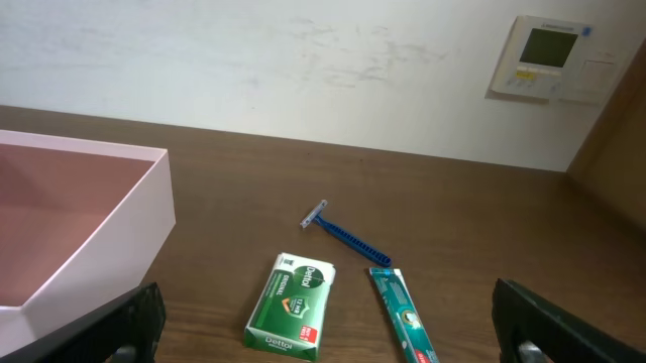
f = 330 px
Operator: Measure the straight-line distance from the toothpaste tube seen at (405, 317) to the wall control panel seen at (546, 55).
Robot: I'd say 53.5 cm.
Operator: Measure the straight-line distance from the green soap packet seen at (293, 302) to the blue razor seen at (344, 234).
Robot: I'd say 13.0 cm.
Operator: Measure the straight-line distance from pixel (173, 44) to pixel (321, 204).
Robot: I'd say 38.0 cm.
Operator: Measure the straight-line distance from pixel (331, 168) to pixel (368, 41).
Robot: I'd say 22.3 cm.
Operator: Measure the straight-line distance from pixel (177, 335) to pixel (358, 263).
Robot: I'd say 18.8 cm.
